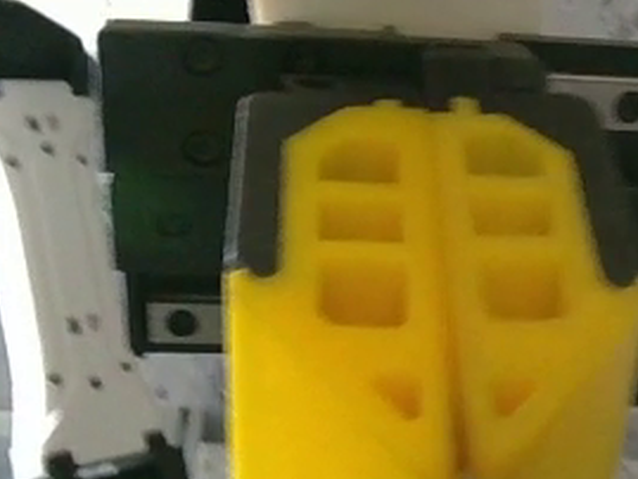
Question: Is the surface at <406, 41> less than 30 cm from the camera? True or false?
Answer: True.

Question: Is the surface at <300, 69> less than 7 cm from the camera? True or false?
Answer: False.

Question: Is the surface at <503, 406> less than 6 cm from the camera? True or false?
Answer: False.

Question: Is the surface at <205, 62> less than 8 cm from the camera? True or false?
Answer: False.

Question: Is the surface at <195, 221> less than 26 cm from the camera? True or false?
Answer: True.

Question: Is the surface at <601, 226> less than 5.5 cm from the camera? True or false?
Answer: False.

